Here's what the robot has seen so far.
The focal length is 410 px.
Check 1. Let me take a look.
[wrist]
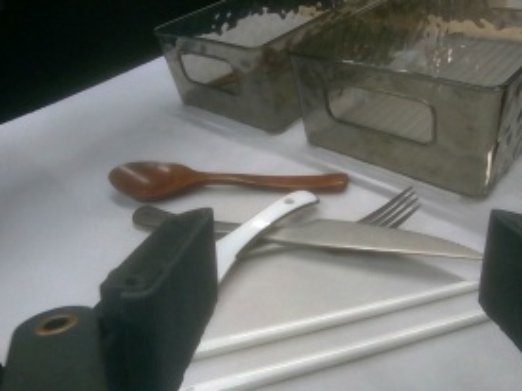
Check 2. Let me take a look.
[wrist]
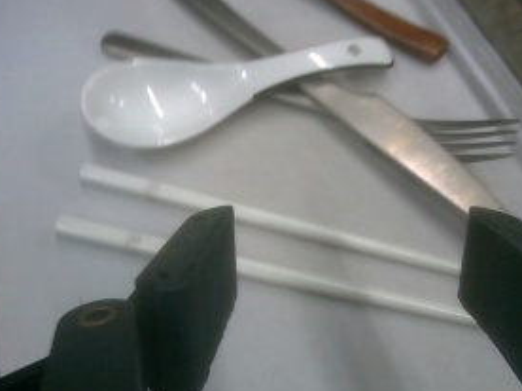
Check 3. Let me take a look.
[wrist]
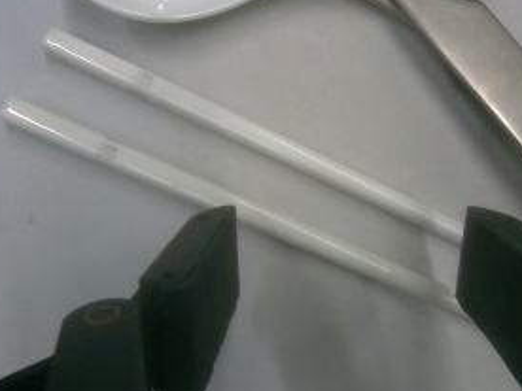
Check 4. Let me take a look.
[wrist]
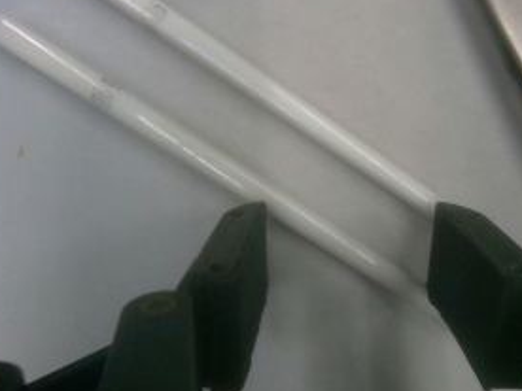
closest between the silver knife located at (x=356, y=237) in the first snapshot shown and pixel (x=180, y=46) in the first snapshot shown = The silver knife located at (x=356, y=237) in the first snapshot shown
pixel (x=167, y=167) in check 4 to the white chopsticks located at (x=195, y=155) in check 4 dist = 0.8 cm
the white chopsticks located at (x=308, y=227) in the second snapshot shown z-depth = 16.8 cm
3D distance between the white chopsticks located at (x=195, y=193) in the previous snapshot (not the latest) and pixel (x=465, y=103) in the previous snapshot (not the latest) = 8.9 cm
